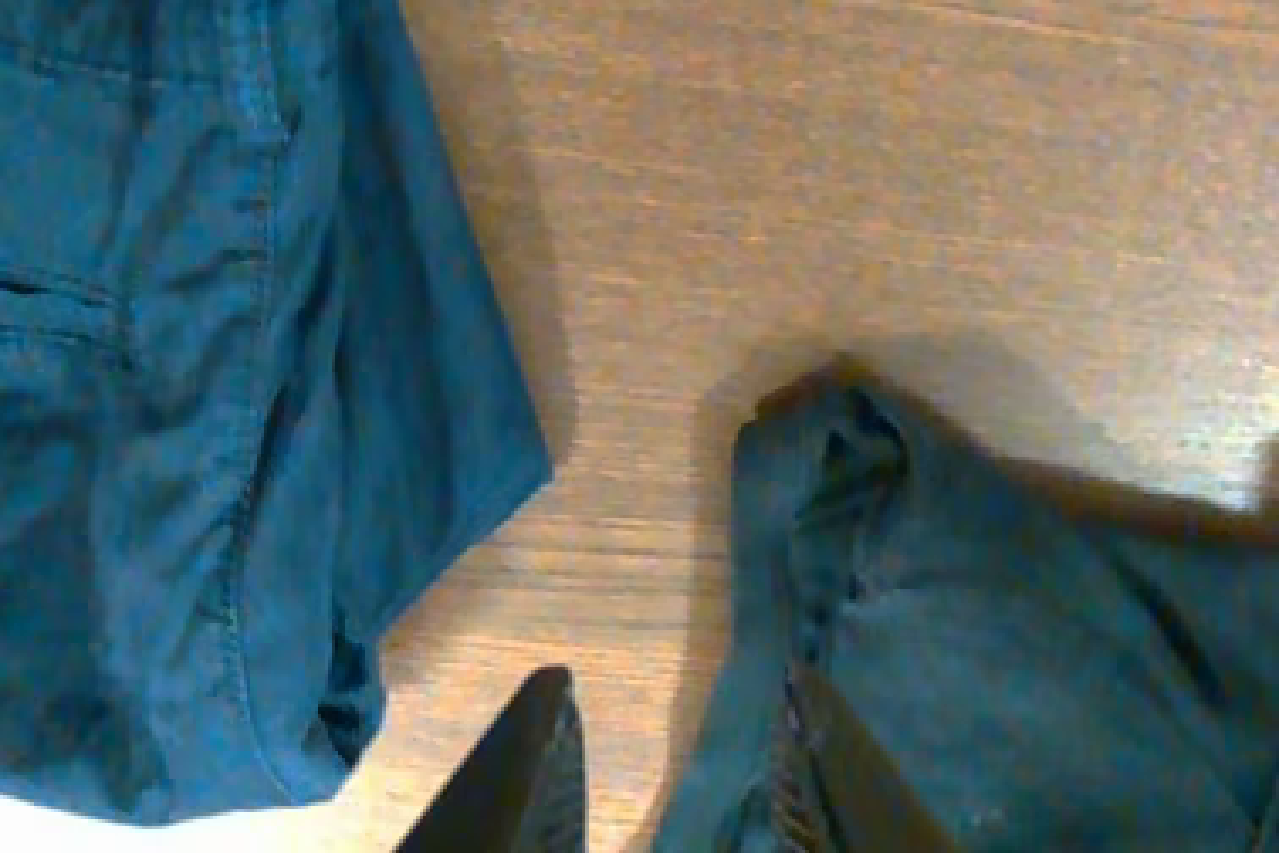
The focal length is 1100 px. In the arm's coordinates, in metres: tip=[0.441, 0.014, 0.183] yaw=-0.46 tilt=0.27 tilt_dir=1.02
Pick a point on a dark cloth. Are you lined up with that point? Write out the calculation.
Dark cloth: pixel (69, 431)
Going straight down, the gripper lands at: (665, 327)
Gap right in the image ≈ -0.145 m
Gap up in the image ≈ -0.024 m
Image right, in the arm's axes = (cos(yaw), sin(yaw)) = (cos(-0.46), sin(-0.46)) = (0.896, -0.444)
Image up, in the arm's axes = (-sin(yaw), cos(yaw)) = (0.444, 0.896)
Move = gap right · image right + gap up · image up = -0.145 · (0.896, -0.444) + (-0.024) · (0.444, 0.896) = (-0.141, 0.043) m
Target = tip + move = (0.441, 0.014) + (-0.141, 0.043) = (0.300, 0.057) m
Distance to move = √((-0.141)² + 0.043²) = 0.147 m
Lined up (within 0.02 m)? 0.147 ≥ 0.02, so no
